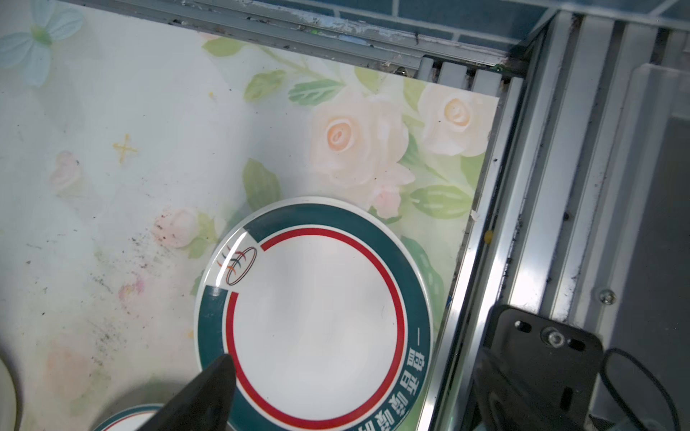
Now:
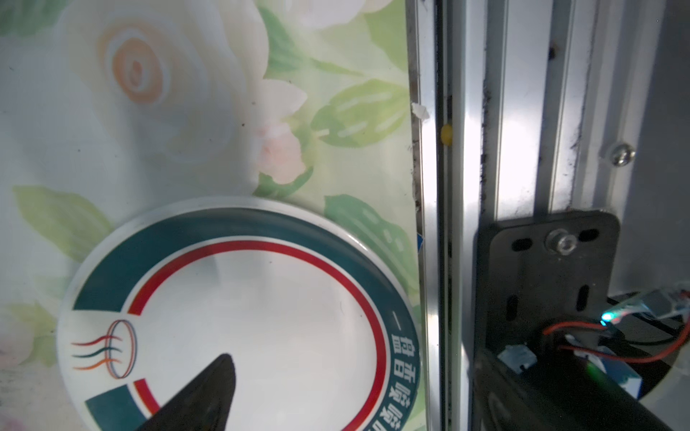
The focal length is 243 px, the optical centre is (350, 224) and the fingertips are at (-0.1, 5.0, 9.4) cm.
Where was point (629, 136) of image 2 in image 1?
[615, 287]
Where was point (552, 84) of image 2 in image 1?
[564, 234]
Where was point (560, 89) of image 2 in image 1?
[569, 239]
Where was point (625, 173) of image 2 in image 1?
[612, 314]
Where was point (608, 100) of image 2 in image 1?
[601, 257]
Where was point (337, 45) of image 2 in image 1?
[441, 163]
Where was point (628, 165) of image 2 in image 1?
[612, 307]
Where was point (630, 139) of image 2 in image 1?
[615, 289]
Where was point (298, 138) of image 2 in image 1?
[400, 197]
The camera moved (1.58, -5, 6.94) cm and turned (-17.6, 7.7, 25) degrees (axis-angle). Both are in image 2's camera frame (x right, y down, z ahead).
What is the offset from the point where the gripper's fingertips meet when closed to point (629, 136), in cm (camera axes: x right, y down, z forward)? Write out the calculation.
Same point in image 1: (615, 287)
Lens distortion: small
Corrected for the turn = (615, 287) rotated by (17.6, -7.7, -25) degrees = (547, 110)
Shift in x = 547 - 629 = -82 px
Pixels from centre = 547 - 350 = 197 px
Depth = (focal length · move right - pixels from centre · move ahead) / shift = (243 · 1.58 - 197 · 6.94) / (-82) = (383.94 - 1367.18) / (-82) = -983.24 / (-82) = 12.0 cm
Right of the camera ≈ 13.8 cm
Down from the camera ≈ -4.1 cm
Offset = (right, down, depth) - fingertips = (13.8, -4.1, 12.0) - (-0.1, 5.0, 9.4) = (13.9, -9.1, 2.6) cm
Between the fingers? no
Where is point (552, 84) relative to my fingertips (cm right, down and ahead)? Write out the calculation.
Same point in image 1: (564, 234)
Lens distortion: small
Corrected for the turn = (564, 234) rotated by (17.6, -7.7, -25) degrees = (497, 78)
Shift in x = 497 - 552 = -55 px
Pixels from centre = 497 - 350 = 147 px
Depth = (focal length · move right - pixels from centre · move ahead) / shift = (243 · 1.58 - 147 · 6.94) / (-55) = (383.94 - 1020.18) / (-55) = -636.24 / (-55) = 11.6 cm
Right of the camera ≈ 9.6 cm
Down from the camera ≈ -6.3 cm
Offset = (right, down, depth) - fingertips = (9.6, -6.3, 11.6) - (-0.1, 5.0, 9.4) = (9.7, -11.3, 2.2) cm
Between the fingers? no
